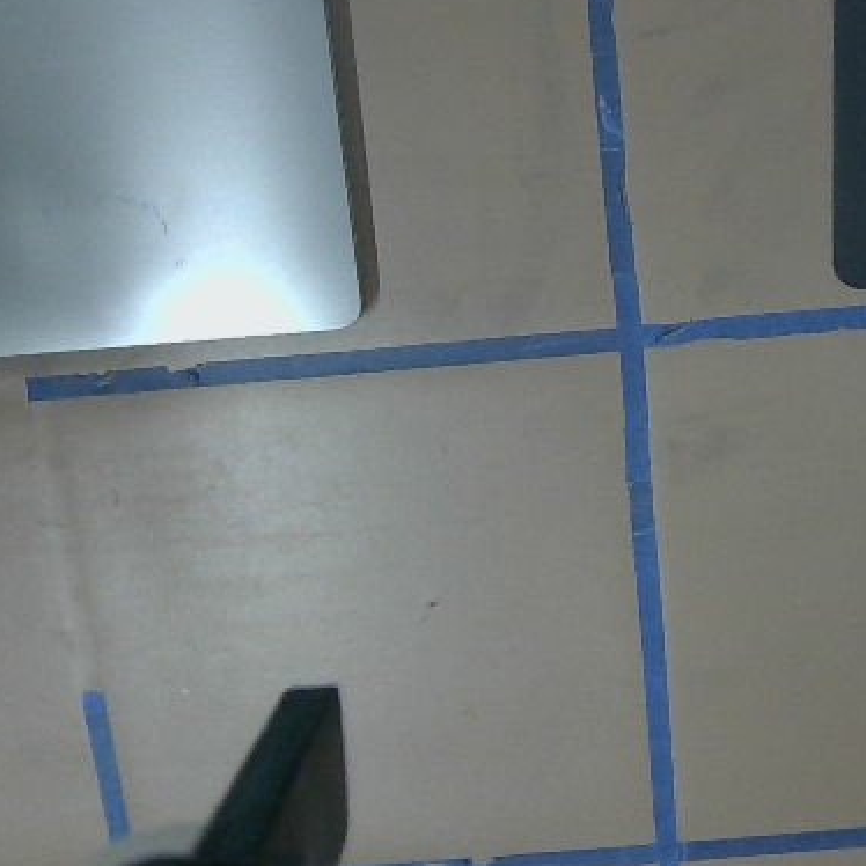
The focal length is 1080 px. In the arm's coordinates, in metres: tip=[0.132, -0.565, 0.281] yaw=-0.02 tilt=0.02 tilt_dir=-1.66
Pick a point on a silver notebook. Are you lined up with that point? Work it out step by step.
Silver notebook: at (72, 179)
Where the gripper would land: (615, 367)
Gap right in the image ≈ -0.213 m
Gap up in the image ≈ 0.081 m
Image right, in the arm's axes = (cos(yaw), sin(yaw)) = (cos(-0.02), sin(-0.02)) = (1.000, -0.020)
Image up, in the arm's axes = (-sin(yaw), cos(yaw)) = (0.020, 1.000)
Move = gap right * image right + gap up * image up = -0.213 * (1.000, -0.020) + 0.081 * (0.020, 1.000) = (-0.211, 0.085) m
Target = tip + move = (0.132, -0.565) + (-0.211, 0.085) = (-0.079, -0.480) m
Distance to move = sqrt((-0.211)^2 + 0.085^2) = 0.227 m
Lined up (within 0.02 m)? 0.227 >= 0.02, so no
